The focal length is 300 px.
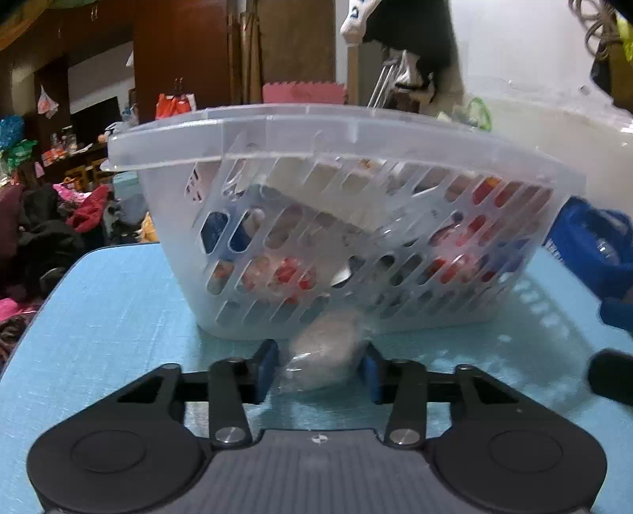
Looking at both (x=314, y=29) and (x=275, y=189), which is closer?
(x=275, y=189)

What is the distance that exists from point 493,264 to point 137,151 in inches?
7.71

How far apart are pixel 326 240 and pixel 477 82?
1145 millimetres

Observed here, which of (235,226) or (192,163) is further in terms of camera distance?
(235,226)

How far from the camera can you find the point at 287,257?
0.465 ft

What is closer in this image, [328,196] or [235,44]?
[328,196]

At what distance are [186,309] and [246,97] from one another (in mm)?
2455

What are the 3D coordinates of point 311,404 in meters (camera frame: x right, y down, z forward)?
(-0.003, 0.065, 0.146)

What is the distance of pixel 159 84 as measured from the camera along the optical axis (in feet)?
5.325

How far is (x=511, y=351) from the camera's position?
0.173 meters

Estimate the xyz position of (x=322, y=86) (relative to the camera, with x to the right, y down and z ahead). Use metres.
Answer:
(0.051, -1.716, 2.205)

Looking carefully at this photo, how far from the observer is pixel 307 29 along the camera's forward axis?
1.897 meters

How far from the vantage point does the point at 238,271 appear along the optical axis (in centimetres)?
14.5

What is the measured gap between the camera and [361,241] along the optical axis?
13.9 cm

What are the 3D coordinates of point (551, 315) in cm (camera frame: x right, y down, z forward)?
(21.3, 3.1, 20.3)

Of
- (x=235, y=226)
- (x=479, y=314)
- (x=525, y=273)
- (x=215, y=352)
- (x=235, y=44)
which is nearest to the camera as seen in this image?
(x=235, y=226)

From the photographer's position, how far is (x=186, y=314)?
0.637ft

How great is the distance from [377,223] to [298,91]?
8.649ft

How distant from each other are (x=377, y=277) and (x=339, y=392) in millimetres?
66

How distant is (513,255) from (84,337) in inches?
11.88

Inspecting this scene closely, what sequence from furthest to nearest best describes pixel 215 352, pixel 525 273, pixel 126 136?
pixel 525 273 > pixel 215 352 > pixel 126 136

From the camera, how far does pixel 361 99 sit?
2.265 metres

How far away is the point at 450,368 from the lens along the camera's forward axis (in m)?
0.165
